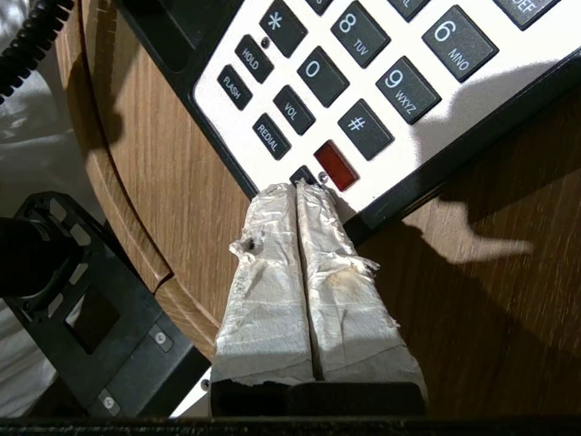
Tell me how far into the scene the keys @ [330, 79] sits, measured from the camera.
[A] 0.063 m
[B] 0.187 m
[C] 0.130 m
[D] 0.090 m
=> C
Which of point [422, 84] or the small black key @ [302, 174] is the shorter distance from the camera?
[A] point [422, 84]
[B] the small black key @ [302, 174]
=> A
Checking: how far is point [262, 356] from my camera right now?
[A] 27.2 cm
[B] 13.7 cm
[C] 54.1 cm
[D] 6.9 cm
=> D
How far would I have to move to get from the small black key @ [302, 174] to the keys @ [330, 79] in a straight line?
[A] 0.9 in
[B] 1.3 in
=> B
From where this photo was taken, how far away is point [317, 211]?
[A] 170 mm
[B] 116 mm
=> B
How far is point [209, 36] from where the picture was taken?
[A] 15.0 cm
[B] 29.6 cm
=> A
